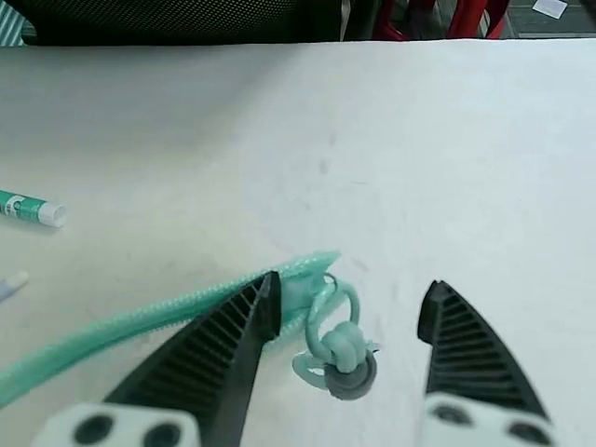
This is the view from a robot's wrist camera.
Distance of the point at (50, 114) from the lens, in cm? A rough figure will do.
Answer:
38 cm.
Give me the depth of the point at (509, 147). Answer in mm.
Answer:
351 mm.
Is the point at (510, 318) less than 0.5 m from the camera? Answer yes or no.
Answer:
Yes.
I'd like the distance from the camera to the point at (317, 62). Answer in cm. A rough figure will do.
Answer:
39 cm.
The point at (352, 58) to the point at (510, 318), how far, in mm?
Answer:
256 mm.
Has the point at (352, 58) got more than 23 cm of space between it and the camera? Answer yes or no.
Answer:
Yes.
